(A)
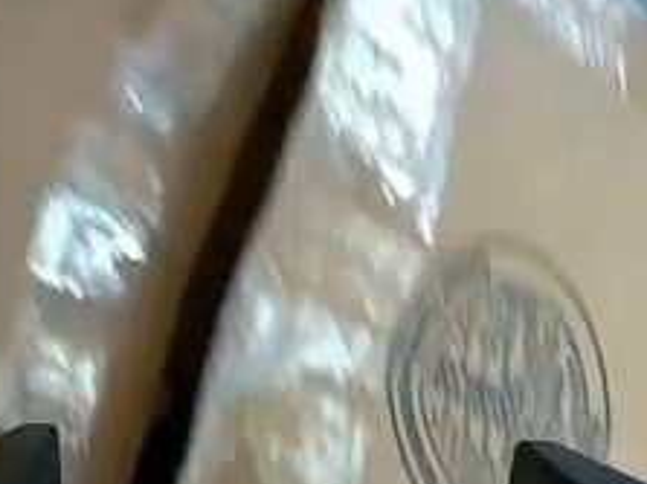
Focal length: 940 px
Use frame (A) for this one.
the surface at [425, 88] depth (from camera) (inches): 6.7
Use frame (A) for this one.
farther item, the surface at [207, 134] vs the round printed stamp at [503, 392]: round printed stamp at [503, 392]
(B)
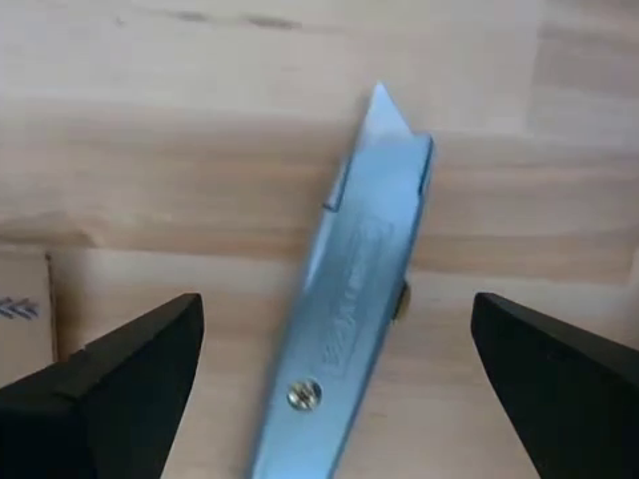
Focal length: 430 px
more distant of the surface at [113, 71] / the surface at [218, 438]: surface at [218, 438]
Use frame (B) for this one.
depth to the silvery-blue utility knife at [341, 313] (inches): 4.9
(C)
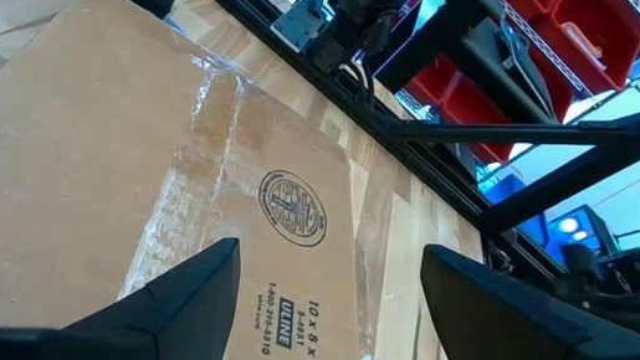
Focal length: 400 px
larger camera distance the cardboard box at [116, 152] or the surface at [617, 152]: surface at [617, 152]
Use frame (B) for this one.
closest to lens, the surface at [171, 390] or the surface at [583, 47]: surface at [171, 390]
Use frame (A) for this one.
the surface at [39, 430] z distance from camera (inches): 3.9
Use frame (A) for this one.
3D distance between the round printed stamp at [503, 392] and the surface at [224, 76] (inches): 3.0
